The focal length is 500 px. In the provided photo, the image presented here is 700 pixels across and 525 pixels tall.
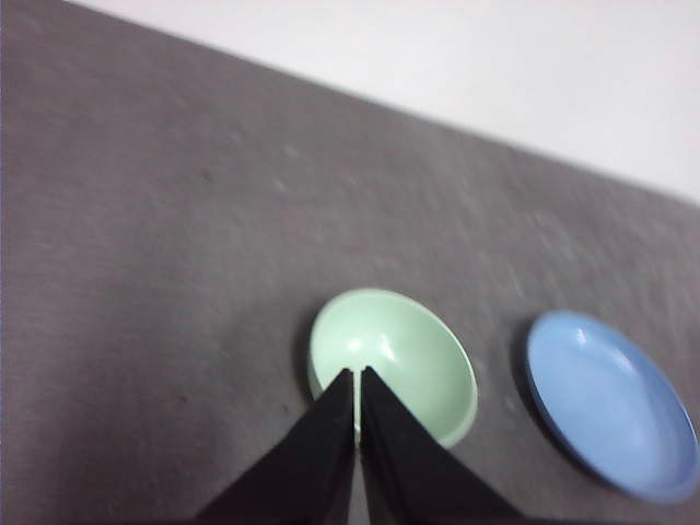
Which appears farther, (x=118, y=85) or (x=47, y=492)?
(x=118, y=85)

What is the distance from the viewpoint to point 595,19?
2.372 ft

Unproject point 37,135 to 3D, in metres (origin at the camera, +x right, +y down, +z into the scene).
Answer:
(-0.286, -0.115, 0.445)

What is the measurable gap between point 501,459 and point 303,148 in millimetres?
404

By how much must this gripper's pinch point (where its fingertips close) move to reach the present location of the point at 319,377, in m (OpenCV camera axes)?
(-0.028, 0.051, 0.227)

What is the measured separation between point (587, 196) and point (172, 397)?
773 mm

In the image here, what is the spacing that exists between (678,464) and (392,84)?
597mm

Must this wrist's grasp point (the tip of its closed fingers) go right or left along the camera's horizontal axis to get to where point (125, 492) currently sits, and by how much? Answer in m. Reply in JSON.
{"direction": "left", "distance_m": 0.138}

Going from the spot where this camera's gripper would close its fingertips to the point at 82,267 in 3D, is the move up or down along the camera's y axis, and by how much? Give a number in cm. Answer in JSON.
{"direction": "up", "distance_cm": 2.6}

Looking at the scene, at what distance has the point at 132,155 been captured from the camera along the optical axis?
18.74 inches

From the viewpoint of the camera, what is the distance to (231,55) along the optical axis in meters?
0.679

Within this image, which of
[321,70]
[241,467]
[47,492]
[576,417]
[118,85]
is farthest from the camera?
[321,70]

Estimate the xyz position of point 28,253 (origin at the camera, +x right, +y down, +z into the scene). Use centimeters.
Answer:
(-24.2, -0.7, 36.7)

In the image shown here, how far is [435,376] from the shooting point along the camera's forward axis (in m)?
0.413

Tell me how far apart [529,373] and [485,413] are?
0.065 metres

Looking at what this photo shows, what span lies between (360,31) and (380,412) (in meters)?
0.681

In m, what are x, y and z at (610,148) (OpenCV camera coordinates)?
(0.462, -0.211, 0.914)

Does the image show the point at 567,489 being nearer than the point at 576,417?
Yes

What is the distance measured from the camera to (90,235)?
39.9 centimetres

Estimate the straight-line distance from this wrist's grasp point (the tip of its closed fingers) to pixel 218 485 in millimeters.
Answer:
241

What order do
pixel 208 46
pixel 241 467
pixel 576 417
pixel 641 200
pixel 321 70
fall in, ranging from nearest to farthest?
pixel 241 467
pixel 576 417
pixel 208 46
pixel 321 70
pixel 641 200

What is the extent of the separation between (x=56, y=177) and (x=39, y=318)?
0.471ft

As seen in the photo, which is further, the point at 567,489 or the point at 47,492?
the point at 567,489

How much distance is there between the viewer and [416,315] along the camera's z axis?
0.422 metres

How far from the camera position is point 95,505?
28.3 cm

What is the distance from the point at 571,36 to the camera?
0.739m

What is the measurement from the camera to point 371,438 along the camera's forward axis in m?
0.097
